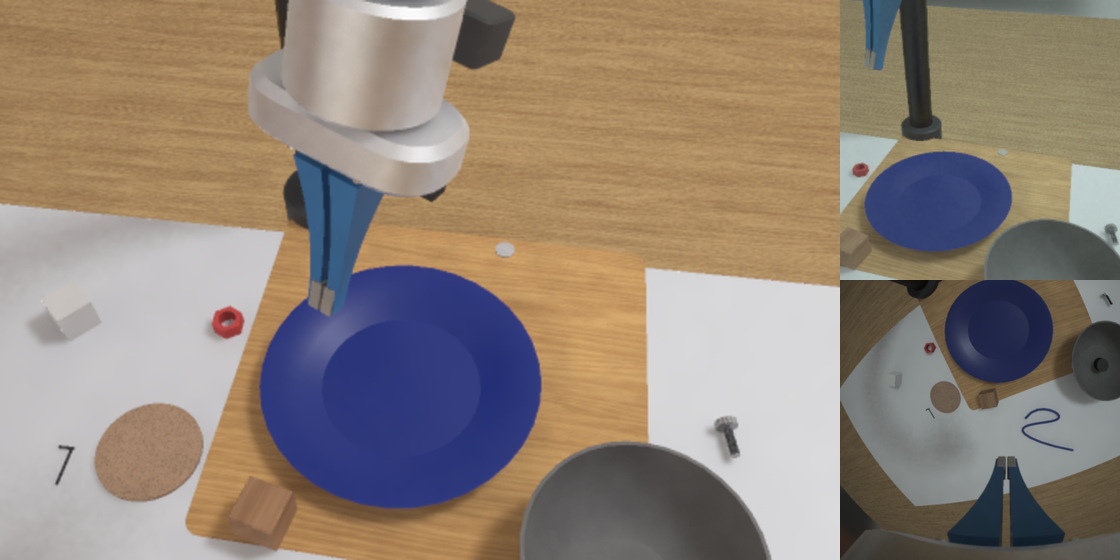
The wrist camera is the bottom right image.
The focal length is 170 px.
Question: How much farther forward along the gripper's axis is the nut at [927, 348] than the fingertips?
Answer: The forward distance from the fingertips along the gripper's pointing direction to the nut at [927, 348] is 0.274 metres.

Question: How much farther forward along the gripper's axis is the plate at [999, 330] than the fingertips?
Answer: The forward distance from the fingertips along the gripper's pointing direction to the plate at [999, 330] is 0.254 metres.

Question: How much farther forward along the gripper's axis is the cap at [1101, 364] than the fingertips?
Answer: The forward distance from the fingertips along the gripper's pointing direction to the cap at [1101, 364] is 0.232 metres.

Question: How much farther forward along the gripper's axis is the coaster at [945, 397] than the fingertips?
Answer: The forward distance from the fingertips along the gripper's pointing direction to the coaster at [945, 397] is 0.307 metres.

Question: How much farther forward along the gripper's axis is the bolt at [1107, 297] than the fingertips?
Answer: The forward distance from the fingertips along the gripper's pointing direction to the bolt at [1107, 297] is 0.200 metres.

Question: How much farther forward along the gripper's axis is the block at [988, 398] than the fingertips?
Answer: The forward distance from the fingertips along the gripper's pointing direction to the block at [988, 398] is 0.263 metres.

